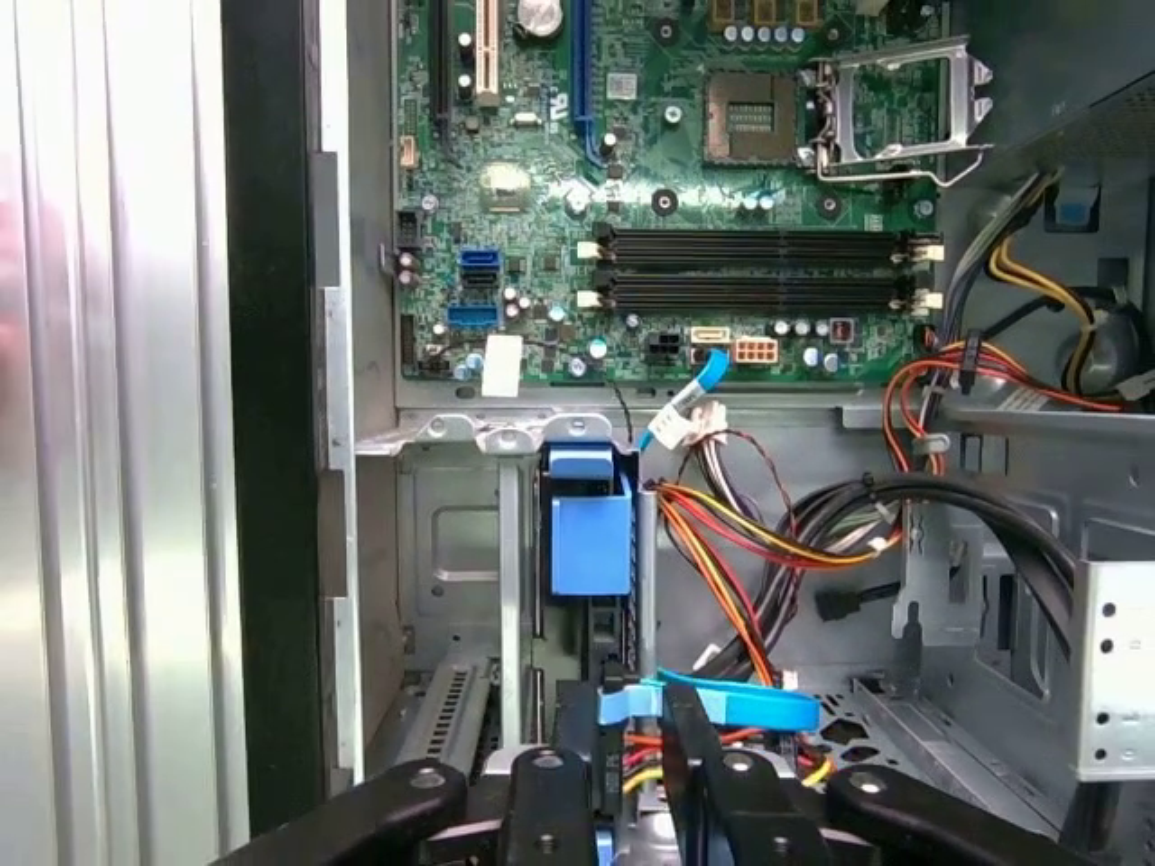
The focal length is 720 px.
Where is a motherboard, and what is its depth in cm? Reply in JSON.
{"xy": [616, 202], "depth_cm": 31.5}
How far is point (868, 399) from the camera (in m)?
0.335
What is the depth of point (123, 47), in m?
0.323
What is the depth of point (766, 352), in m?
0.314
